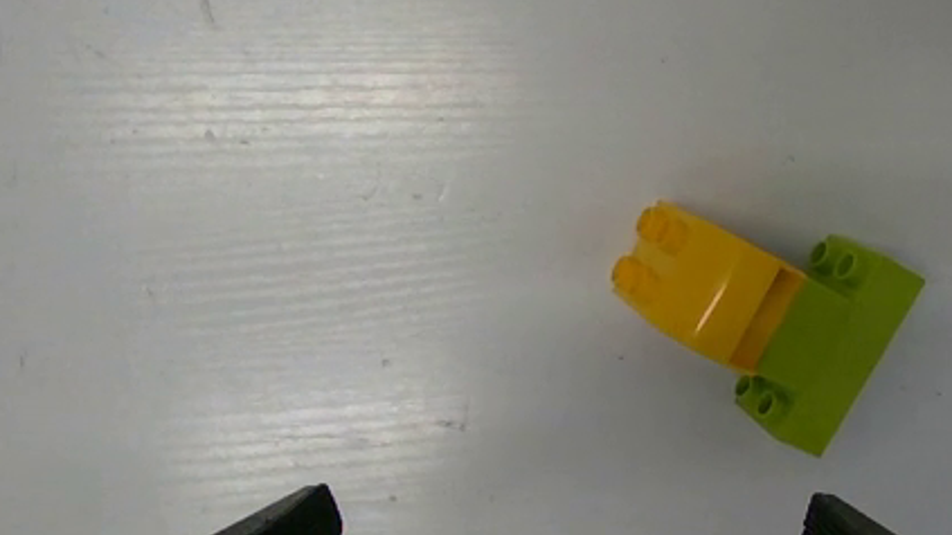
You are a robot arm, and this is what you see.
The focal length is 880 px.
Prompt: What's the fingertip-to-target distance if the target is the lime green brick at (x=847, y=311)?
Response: 5.6 inches

